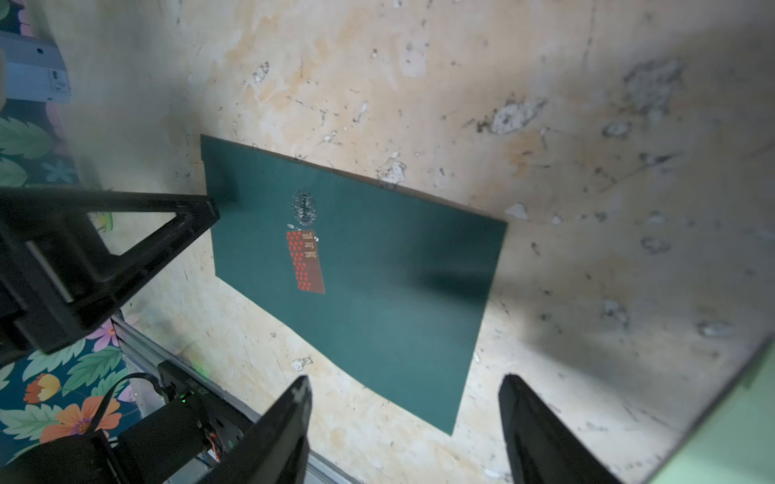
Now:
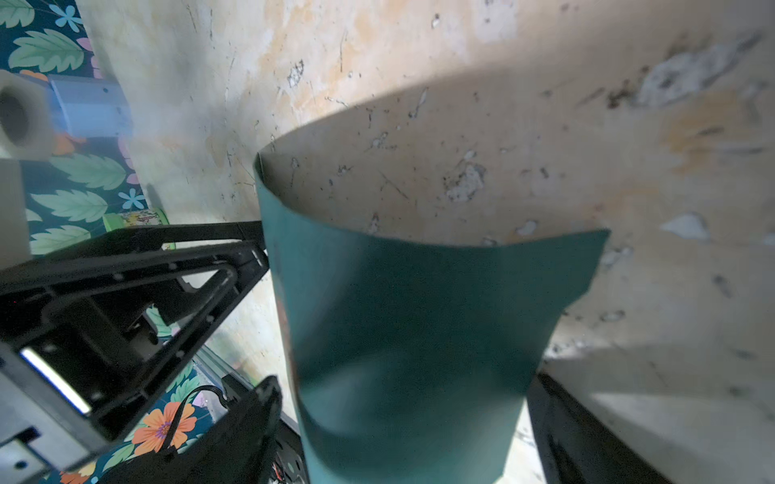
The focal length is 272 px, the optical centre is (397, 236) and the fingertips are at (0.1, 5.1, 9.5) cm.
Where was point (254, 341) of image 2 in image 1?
[199, 322]
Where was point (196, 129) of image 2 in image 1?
[152, 105]
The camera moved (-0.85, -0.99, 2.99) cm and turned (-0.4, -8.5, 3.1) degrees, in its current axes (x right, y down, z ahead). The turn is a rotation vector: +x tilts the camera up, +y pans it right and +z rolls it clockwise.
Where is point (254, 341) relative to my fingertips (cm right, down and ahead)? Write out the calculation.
Match in image 1: (199, 322)
Lens distortion: small, but non-square pixels can throw off triangulation
Depth by eye ≈ 25.9 cm
Right of the camera ≈ -13.8 cm
Down from the camera ≈ 9.4 cm
From the fingertips = (right, down, depth) - fingertips = (-13.8, 9.4, 25.9) - (0.1, 5.1, 9.5) = (-13.9, 4.3, 16.4) cm
Between the fingers? no
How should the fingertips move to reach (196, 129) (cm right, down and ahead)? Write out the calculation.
Match in image 1: (152, 105)
Lens distortion: small
Corrected for the turn = (152, 105) rotated by (0.4, 8.5, -3.1) degrees = (211, 128)
Parallax in x = 211 - 196 = 15 px
Pixels from centre = 211 - 397 = -186 px
Depth = (focal length * move right - pixels from centre * move ahead) / parallax = (272 * (-0.85) - (-186) * 2.99) / 15 = (-231.2 - (-556.14)) / 15 = 324.94 / 15 = 21.7 cm
Right of the camera ≈ -16.1 cm
Down from the camera ≈ -8.0 cm
From the fingertips = (right, down, depth) - fingertips = (-16.1, -8.0, 21.7) - (0.1, 5.1, 9.5) = (-16.2, -13.1, 12.2) cm
Between the fingers? no
